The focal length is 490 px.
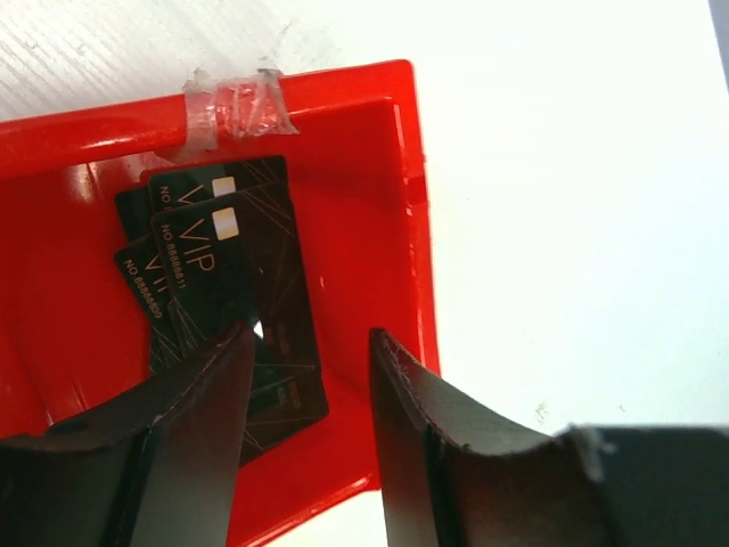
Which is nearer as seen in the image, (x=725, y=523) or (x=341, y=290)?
(x=725, y=523)

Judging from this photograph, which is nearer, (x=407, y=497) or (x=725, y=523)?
(x=725, y=523)

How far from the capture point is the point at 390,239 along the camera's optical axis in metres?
0.151

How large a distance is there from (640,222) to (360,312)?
0.858 ft

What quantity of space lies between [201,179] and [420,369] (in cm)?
11.0

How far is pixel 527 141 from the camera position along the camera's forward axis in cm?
27.4

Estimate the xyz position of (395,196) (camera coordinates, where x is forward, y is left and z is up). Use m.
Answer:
(0.141, -0.009, 0.022)

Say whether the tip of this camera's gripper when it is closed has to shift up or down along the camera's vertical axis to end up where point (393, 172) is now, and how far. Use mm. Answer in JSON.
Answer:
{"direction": "up", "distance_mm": 47}

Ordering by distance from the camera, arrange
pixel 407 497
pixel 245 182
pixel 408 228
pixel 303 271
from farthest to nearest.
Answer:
pixel 303 271
pixel 245 182
pixel 408 228
pixel 407 497

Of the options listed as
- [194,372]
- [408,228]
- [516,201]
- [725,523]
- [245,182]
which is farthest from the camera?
[516,201]

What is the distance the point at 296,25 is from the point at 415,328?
0.412ft

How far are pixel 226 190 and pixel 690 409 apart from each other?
0.486 meters

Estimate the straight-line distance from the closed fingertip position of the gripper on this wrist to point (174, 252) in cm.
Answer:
6.2

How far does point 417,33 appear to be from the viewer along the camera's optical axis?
0.220 metres

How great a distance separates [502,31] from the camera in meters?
0.247

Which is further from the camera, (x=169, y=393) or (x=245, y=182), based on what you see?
(x=245, y=182)

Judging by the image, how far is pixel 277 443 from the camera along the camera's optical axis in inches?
8.38

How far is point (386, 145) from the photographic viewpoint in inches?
5.32

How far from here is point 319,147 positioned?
0.538 feet

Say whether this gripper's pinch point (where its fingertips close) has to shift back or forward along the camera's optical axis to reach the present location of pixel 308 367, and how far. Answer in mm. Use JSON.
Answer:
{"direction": "forward", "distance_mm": 64}

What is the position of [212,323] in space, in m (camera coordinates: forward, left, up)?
(0.184, 0.058, -0.019)

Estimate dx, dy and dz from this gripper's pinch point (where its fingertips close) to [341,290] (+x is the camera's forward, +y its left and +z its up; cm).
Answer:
(3.7, -0.8, 1.3)

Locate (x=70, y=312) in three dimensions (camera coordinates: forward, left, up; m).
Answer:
(0.165, 0.104, -0.014)

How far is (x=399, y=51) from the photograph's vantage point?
21.8cm

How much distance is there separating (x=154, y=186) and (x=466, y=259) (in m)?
0.167

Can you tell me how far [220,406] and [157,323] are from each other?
0.084m

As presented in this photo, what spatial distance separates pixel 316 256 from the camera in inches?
7.54
